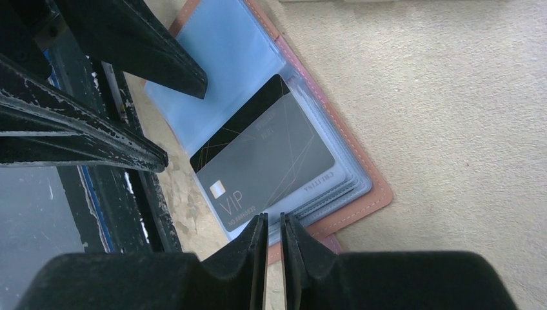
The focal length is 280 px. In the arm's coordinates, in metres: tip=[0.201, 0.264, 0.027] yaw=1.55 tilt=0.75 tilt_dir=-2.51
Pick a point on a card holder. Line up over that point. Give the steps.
Card holder: pixel (255, 56)
Going straight down, the gripper lands at: (281, 221)
Offset right in the image: about -0.017 m
Offset up in the image: about 0.089 m
Image right, in the arm's axes = (cos(yaw), sin(yaw)) = (cos(1.55), sin(1.55)) = (0.021, 1.000)
Image up, in the arm's axes = (-sin(yaw), cos(yaw)) = (-1.000, 0.021)
Move = offset right * image right + offset up * image up = -0.017 * (0.021, 1.000) + 0.089 * (-1.000, 0.021) = (-0.089, -0.015) m
New position = tip + move = (0.201, 0.264) + (-0.089, -0.015) = (0.112, 0.249) m
Distance to move = sqrt((-0.089)^2 + (-0.015)^2) = 0.090 m
Lined up to begin with (within 0.02 m)? 0.090 >= 0.02, so no
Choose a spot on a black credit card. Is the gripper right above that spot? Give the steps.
Black credit card: pixel (266, 154)
Going straight down, the gripper lands at: (281, 221)
Offset right in the image: about -0.009 m
Offset up in the image: about 0.037 m
Image right, in the arm's axes = (cos(yaw), sin(yaw)) = (cos(1.55), sin(1.55)) = (0.021, 1.000)
Image up, in the arm's axes = (-sin(yaw), cos(yaw)) = (-1.000, 0.021)
Move = offset right * image right + offset up * image up = -0.009 * (0.021, 1.000) + 0.037 * (-1.000, 0.021) = (-0.037, -0.008) m
New position = tip + move = (0.201, 0.264) + (-0.037, -0.008) = (0.164, 0.256) m
Distance to move = sqrt((-0.037)^2 + (-0.008)^2) = 0.038 m
Lined up (within 0.02 m)? 0.038 >= 0.02, so no
